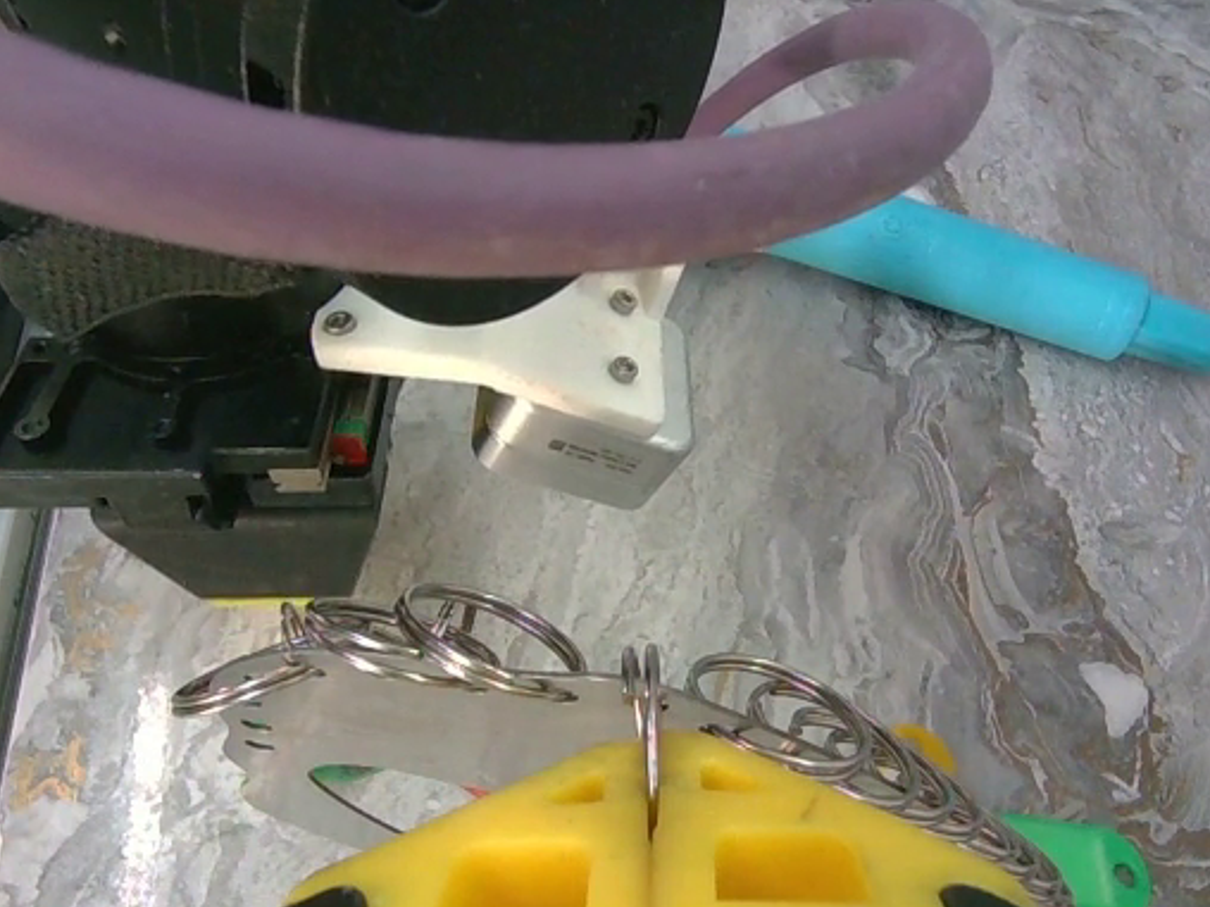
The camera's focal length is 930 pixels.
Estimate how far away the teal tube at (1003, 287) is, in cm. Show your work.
Real size ≈ 3.1 cm
Opposite edges: (992, 322), (1020, 236)
Apparent size = √((1020 − 992)² + (322 − 236)²) = 90 px
Depth = focal length × real size / apparent size = 930 × 3.1 / 90 = 32.0 cm
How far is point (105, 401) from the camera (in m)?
0.164
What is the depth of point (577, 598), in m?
0.264
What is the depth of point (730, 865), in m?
0.072
